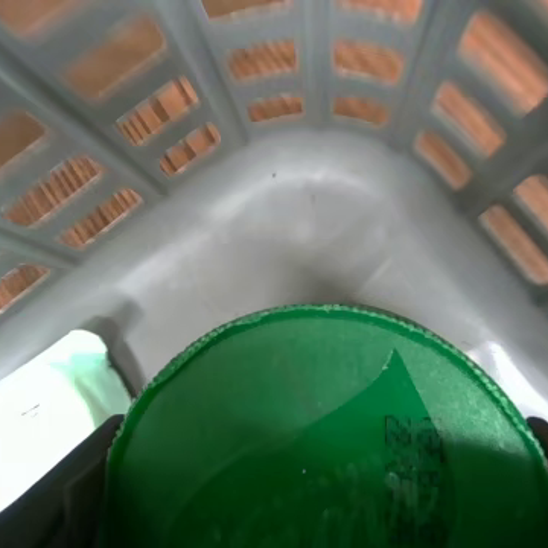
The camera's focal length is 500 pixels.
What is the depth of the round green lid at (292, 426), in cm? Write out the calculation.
Actual span: about 5.8 cm
Opposite edges: (122, 426), (525, 426)
Apparent span = 525 - 122 = 403 px
Distance = focal length * actual span / apparent span = 500 * 5.8 / 403 = 7.2 cm
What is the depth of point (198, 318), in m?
0.168
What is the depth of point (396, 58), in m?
0.117
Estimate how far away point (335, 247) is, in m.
0.166
